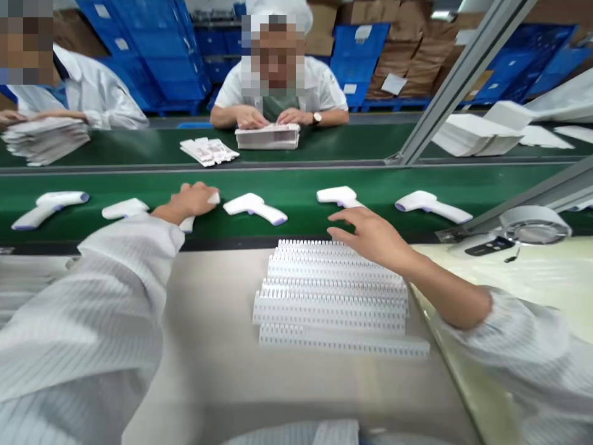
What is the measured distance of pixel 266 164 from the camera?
60.5 cm

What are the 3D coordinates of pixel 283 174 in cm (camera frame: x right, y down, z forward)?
(-4.3, -20.2, 60.3)

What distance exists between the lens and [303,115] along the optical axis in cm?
65.7

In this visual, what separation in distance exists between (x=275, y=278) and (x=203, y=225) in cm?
25.5

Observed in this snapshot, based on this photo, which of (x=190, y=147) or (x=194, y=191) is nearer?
(x=194, y=191)

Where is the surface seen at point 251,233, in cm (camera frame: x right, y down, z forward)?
(-10.1, 3.1, 42.9)

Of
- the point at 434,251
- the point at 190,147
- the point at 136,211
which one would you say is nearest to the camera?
the point at 434,251

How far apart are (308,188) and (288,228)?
236 millimetres

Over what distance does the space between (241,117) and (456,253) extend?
73.2cm

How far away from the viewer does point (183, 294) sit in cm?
32.2

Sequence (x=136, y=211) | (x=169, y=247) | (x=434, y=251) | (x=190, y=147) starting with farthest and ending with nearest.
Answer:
1. (x=190, y=147)
2. (x=136, y=211)
3. (x=434, y=251)
4. (x=169, y=247)

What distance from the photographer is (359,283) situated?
333 millimetres

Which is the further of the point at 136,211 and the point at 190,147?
the point at 190,147

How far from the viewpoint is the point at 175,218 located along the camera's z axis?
324mm

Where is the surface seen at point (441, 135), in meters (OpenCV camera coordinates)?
(0.481, -0.384, 0.646)

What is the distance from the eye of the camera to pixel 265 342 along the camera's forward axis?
285 millimetres

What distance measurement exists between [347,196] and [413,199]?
15.6 centimetres

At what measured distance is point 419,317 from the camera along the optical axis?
1.036ft

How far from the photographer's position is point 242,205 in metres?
0.445

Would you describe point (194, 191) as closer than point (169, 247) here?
No

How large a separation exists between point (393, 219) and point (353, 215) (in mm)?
276

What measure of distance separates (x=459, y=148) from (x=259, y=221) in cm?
70.0

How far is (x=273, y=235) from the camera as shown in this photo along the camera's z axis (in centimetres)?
41.7
